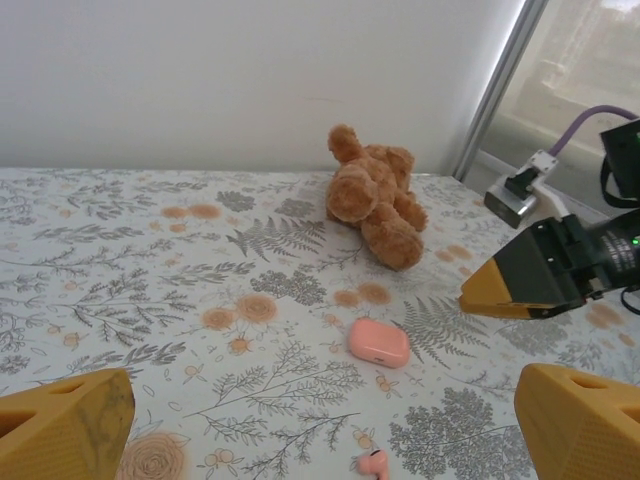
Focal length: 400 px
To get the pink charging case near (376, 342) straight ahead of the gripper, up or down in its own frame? It's down in the gripper's frame.
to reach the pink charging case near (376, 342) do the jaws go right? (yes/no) Yes.
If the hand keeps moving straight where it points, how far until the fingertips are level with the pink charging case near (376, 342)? Around 22.5 centimeters to go.
